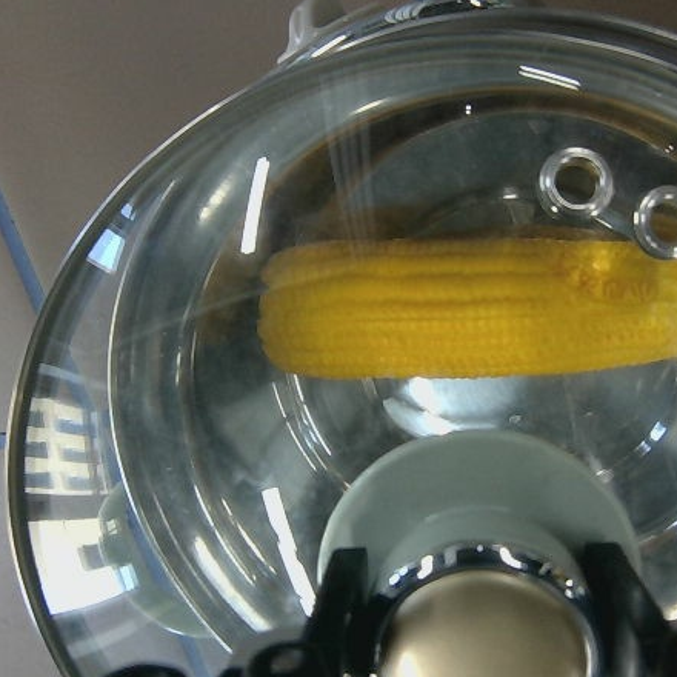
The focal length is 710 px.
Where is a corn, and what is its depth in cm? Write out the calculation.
Position in the image: (497, 305)
Endpoints: (524, 238), (526, 374)
Apparent size = √((526 - 524)² + (374 - 238)²) = 136 px
Actual size ≈ 4.4 cm
Depth = focal length · actual size / apparent size = 710 · 4.4 / 136 = 23.0 cm
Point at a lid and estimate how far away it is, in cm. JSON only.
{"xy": [559, 228], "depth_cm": 23.0}
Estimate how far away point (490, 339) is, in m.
0.226
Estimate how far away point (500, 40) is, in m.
0.170
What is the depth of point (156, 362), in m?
0.222
